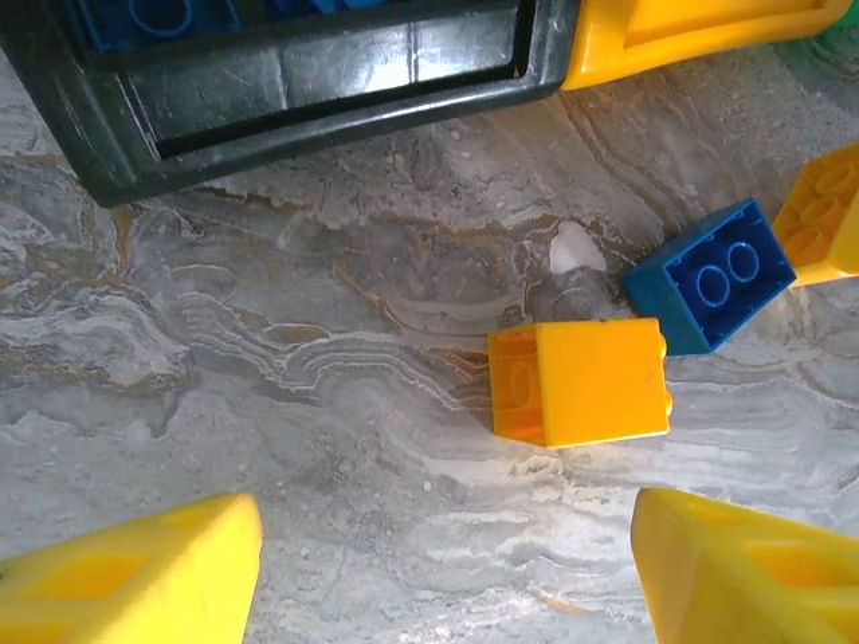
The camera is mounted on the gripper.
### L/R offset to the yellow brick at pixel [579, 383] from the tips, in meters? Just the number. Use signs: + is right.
0.035

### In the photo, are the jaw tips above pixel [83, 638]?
yes

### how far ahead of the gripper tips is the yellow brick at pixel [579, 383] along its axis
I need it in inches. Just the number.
1.9

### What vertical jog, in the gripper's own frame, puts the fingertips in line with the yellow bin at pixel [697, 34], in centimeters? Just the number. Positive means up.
8.2

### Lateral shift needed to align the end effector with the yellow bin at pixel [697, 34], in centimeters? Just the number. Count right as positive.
7.6

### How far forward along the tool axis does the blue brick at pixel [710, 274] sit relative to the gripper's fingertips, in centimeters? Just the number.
9.0

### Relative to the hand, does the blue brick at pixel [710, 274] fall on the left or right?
right

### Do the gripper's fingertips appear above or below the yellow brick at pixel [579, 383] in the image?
below

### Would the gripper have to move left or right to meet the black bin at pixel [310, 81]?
left

